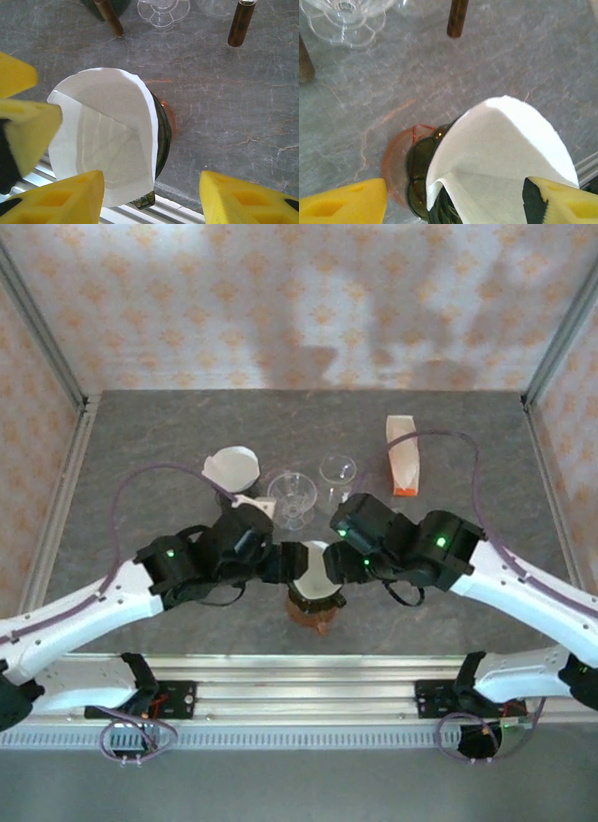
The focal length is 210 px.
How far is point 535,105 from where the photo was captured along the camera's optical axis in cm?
39.3

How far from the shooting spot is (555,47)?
0.447m

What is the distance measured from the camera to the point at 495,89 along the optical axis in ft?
1.176

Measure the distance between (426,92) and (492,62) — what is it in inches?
5.30

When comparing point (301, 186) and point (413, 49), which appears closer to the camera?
point (301, 186)

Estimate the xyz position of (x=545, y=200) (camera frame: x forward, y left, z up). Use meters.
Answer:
(0.073, -0.034, -0.031)

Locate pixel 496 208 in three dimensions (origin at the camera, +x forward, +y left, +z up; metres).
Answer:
(0.167, -0.038, -0.076)

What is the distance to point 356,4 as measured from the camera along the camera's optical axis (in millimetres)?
279

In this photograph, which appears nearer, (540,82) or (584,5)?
(540,82)

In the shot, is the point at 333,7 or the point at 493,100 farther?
the point at 333,7

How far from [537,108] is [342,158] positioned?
13.06 inches

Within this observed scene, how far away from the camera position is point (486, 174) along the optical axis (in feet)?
0.623

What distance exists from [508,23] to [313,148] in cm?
37.3

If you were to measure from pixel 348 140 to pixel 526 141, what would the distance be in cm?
20.1

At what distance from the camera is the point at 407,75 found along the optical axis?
0.975 feet

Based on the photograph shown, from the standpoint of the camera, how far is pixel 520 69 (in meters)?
0.392

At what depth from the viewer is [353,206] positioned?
69 mm

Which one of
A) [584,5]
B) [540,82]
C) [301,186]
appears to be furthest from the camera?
[584,5]

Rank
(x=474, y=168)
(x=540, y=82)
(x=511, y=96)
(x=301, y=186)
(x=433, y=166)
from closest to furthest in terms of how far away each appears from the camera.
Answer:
(x=433, y=166), (x=474, y=168), (x=301, y=186), (x=511, y=96), (x=540, y=82)

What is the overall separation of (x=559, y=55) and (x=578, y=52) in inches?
2.70

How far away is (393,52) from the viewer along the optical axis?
29.4cm

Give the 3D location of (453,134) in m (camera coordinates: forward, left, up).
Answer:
(0.124, -0.003, -0.013)

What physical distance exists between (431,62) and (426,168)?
0.175 metres
